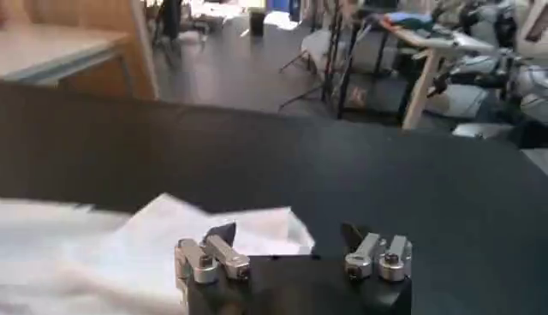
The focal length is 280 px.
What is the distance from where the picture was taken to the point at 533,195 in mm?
412

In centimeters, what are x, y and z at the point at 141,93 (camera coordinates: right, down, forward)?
(-56.6, -28.5, 116.9)

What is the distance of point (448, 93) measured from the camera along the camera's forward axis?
2.449 meters

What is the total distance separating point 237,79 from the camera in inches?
121.67

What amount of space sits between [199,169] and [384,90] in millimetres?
3041

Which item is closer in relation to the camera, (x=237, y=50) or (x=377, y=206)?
(x=377, y=206)

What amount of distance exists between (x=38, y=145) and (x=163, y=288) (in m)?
0.368

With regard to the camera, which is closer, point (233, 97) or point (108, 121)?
point (108, 121)

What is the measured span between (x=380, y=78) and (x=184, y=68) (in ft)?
7.749

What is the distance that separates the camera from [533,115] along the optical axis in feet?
4.866

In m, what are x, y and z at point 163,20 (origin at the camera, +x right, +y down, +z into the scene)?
(-1.520, -1.910, 3.746)

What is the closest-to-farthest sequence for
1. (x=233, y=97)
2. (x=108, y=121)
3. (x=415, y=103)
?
(x=108, y=121) → (x=415, y=103) → (x=233, y=97)

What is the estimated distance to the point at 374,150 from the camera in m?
0.491

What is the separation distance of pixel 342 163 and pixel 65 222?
38.3cm

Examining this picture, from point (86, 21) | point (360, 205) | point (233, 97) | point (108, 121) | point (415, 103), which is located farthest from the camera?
point (233, 97)

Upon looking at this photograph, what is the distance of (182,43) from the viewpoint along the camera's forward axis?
4271 mm

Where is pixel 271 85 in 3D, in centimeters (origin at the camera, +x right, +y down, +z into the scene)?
(-5.6, -81.1, 297.8)

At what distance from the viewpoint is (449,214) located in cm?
37.1

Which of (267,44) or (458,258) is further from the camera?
(267,44)

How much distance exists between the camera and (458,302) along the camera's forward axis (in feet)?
0.889

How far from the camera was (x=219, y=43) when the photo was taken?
439.7 centimetres

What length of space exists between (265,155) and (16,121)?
47.2 cm

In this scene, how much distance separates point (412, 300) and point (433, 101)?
8.913 feet
